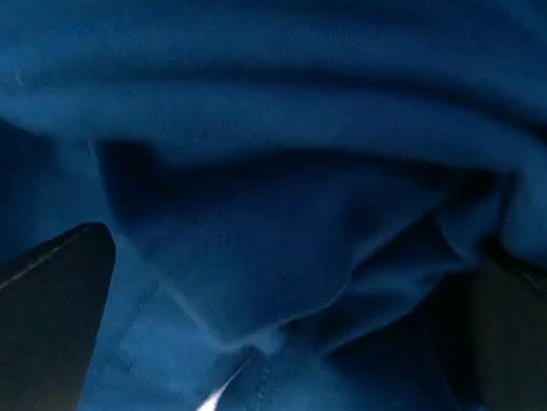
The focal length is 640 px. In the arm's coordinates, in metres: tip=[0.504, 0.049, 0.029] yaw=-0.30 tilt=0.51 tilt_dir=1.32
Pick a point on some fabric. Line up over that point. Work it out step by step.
Fabric: at (322, 25)
Where the gripper would land: (283, 239)
Offset right in the picture: about 0.008 m
Offset up in the picture: about 0.051 m
Picture right, in the arm's axes = (cos(yaw), sin(yaw)) = (cos(-0.30), sin(-0.30)) = (0.955, -0.296)
Picture up, in the arm's axes = (-sin(yaw), cos(yaw)) = (0.296, 0.955)
Move = offset right * picture right + offset up * picture up = 0.008 * (0.955, -0.296) + 0.051 * (0.296, 0.955) = (0.023, 0.046) m
New position = tip + move = (0.504, 0.049) + (0.023, 0.046) = (0.527, 0.095) m
Length of the move = sqrt(0.023^2 + 0.046^2) = 0.051 m
Lined up before moving (within 0.02 m)? 0.051 >= 0.02, so no
